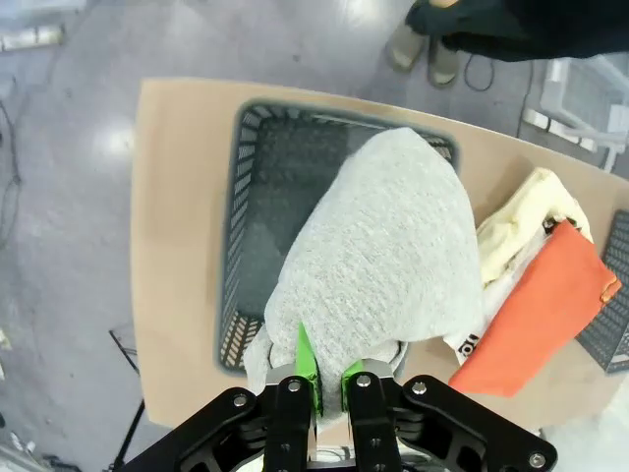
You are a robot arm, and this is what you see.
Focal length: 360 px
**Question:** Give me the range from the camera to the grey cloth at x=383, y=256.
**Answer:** 132mm.

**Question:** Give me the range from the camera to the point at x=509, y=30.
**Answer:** 565mm.

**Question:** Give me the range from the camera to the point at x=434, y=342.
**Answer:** 536mm.

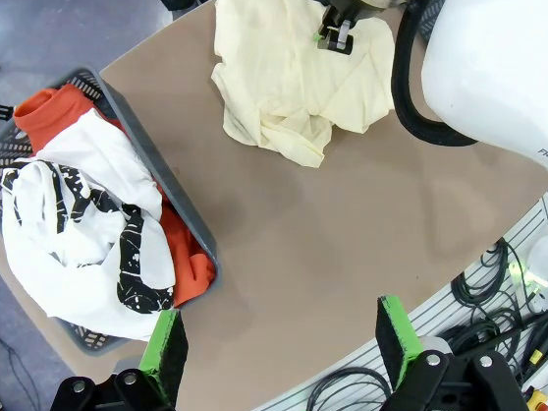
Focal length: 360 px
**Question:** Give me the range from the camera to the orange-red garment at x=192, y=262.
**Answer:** 376mm.

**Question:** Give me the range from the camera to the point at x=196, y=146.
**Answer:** 488mm.

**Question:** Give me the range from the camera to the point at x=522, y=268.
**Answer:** 740mm.

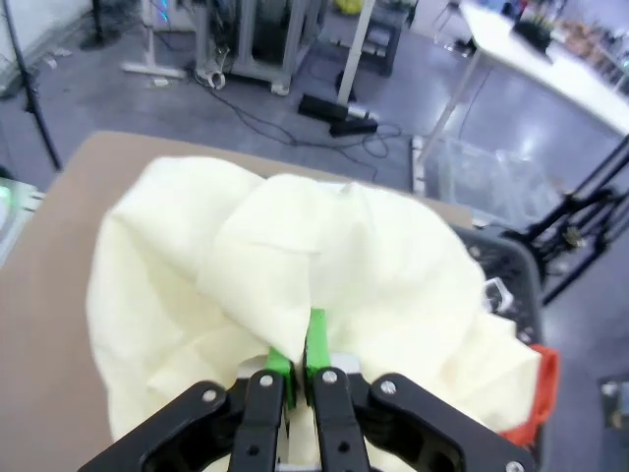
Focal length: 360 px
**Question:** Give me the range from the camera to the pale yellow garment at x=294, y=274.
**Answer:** 125mm.

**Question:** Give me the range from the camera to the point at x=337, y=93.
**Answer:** 2116mm.

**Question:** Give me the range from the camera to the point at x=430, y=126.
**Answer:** 2135mm.

